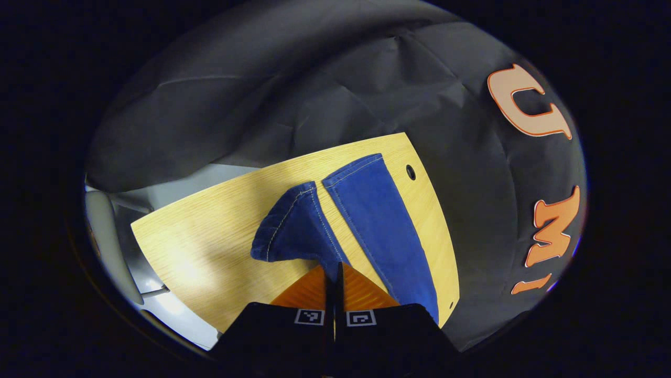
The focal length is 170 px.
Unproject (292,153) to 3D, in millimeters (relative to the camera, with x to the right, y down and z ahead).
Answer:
(-243, -259, 895)

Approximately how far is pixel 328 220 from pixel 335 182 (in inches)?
3.10

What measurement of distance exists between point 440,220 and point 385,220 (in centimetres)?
39.3

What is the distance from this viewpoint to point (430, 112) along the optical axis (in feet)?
1.51

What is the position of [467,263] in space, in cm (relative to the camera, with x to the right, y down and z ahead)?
(62.8, 37.4, 55.5)

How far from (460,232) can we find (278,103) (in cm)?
95.3

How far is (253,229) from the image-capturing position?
0.651 ft

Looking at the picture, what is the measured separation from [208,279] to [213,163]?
3.104 ft

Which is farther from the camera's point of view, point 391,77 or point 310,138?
point 310,138

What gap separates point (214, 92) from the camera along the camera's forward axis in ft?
0.86

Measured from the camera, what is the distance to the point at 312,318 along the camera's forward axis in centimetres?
6.0

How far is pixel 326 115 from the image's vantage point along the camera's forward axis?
0.63 meters

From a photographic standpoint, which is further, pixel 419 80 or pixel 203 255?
pixel 419 80

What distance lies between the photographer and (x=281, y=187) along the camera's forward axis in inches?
9.60

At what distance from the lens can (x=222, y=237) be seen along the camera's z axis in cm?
16.9

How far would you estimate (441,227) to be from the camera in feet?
1.91

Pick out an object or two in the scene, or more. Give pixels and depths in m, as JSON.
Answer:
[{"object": "wooden table", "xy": [209, 247], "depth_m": 0.155}]

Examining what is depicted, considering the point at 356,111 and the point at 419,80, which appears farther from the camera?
the point at 356,111
